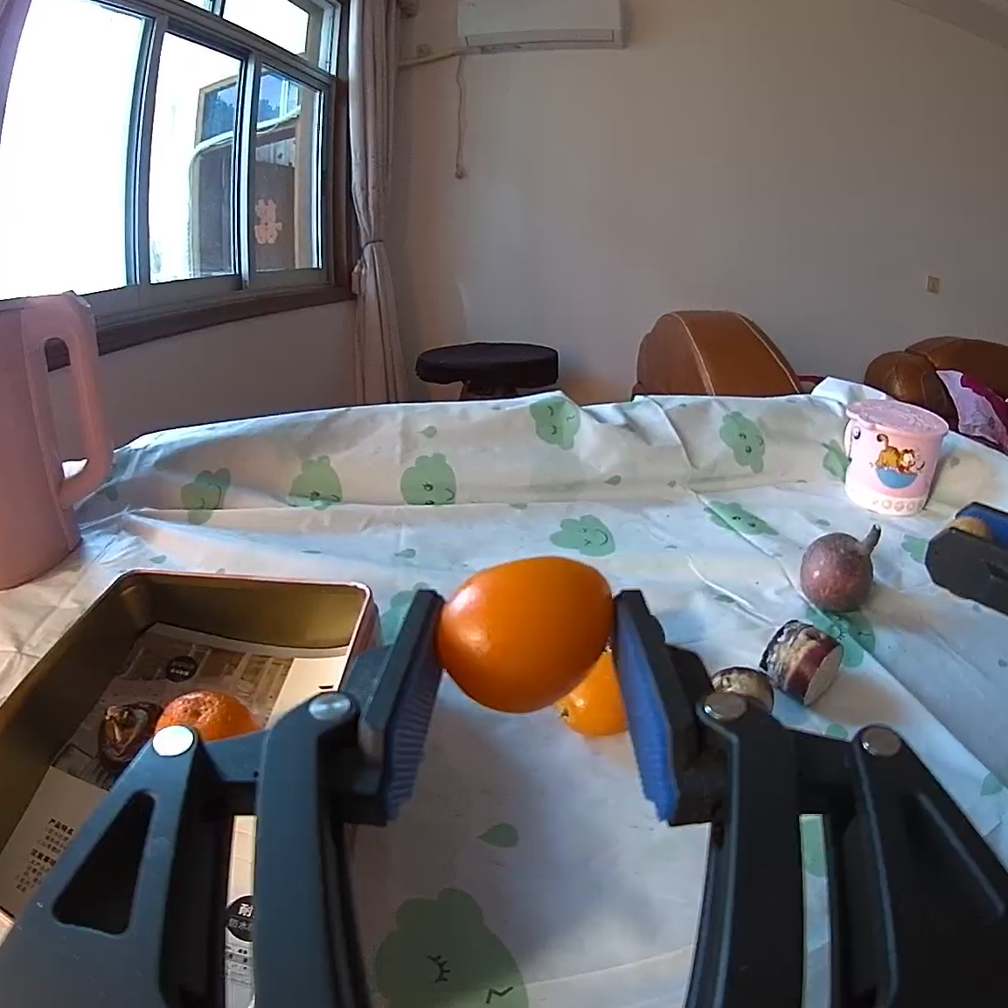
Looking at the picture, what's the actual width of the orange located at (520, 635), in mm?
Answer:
roughly 37 mm
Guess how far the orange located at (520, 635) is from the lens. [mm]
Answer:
roughly 100 mm
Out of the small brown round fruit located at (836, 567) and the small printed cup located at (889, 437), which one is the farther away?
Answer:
the small printed cup
